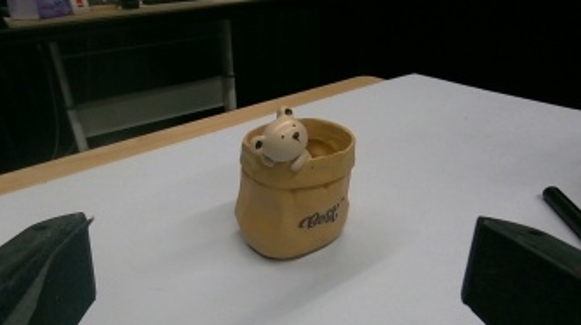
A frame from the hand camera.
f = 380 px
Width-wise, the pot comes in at 7 centimeters.
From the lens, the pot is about 24 centimeters away.
